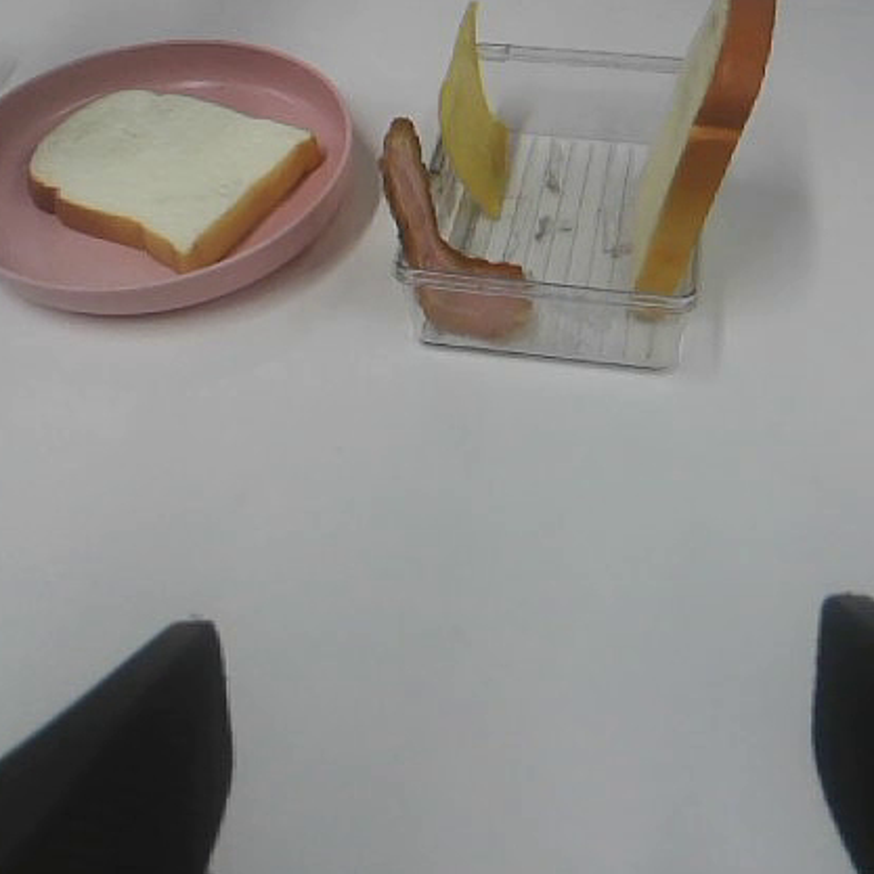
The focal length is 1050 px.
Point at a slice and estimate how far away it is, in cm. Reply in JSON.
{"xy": [172, 175], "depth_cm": 52.9}
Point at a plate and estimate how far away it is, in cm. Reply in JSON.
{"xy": [66, 269], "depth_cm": 51.4}
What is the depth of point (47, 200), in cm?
52.7
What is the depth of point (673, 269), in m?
0.46
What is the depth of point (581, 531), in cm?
42.1
